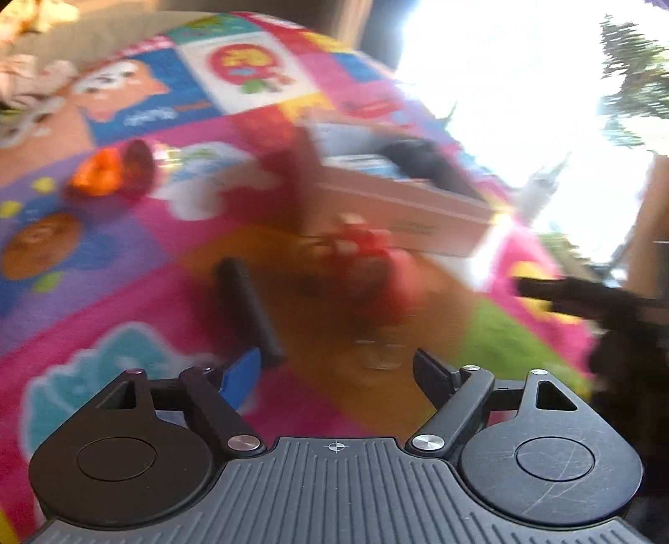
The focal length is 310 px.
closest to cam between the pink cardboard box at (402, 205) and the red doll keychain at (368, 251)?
The red doll keychain
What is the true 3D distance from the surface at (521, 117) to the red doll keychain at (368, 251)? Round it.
About 289 centimetres
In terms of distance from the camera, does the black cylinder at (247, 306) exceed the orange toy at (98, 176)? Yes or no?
No
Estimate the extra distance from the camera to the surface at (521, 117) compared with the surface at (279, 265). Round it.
About 191 centimetres
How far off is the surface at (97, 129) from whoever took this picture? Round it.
About 25 centimetres
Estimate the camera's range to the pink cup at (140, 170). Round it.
About 23 centimetres
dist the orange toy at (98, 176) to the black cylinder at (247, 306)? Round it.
About 20 centimetres
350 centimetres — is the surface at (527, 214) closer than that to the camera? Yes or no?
Yes
